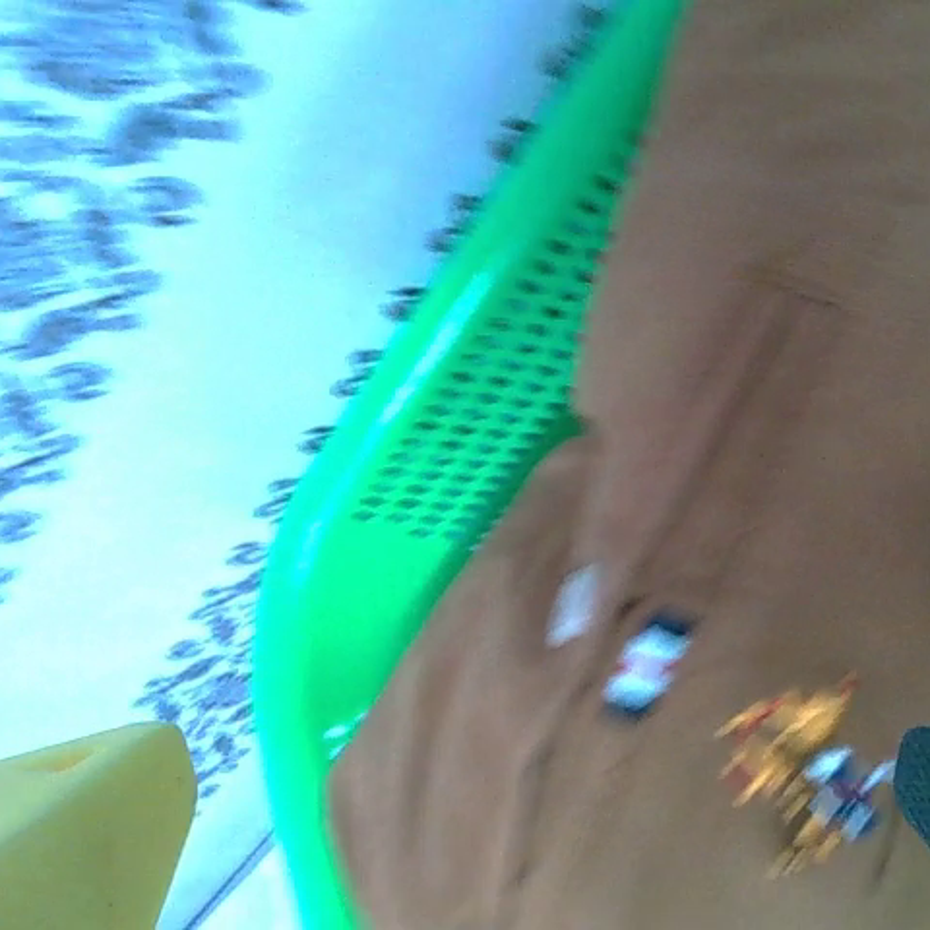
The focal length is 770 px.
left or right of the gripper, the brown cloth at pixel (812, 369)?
That's right.
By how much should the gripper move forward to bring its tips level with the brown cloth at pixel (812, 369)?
Roughly 2.3 in ahead of the tips.
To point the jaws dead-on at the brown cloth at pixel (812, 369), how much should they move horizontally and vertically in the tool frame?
It's 1.7 in to the right and 1.2 in up.
